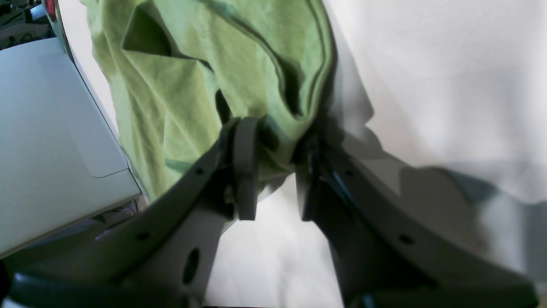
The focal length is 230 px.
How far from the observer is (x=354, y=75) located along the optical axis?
0.326ft
